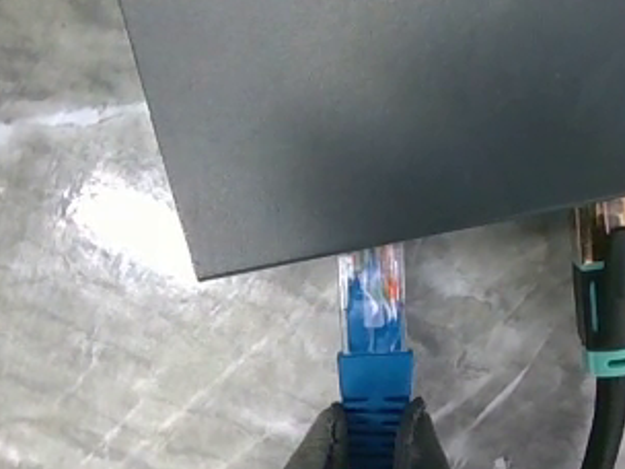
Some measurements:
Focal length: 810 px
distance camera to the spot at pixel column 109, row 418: 17 cm
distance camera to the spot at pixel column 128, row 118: 16 cm
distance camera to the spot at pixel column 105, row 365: 17 cm
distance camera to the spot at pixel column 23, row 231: 16 cm
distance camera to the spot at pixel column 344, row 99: 13 cm
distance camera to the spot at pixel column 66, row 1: 15 cm
